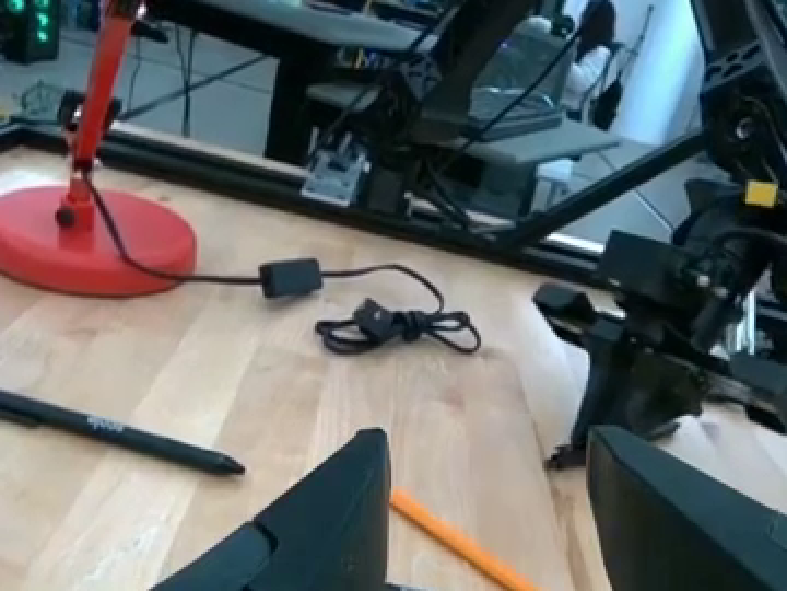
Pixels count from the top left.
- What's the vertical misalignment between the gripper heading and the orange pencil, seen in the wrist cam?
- Down 16.1 cm.
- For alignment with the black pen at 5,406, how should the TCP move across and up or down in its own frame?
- Left 21.6 cm, then down 10.1 cm.
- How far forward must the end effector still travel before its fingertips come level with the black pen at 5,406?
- 21.9 cm.
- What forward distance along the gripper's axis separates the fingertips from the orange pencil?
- 20.2 cm.
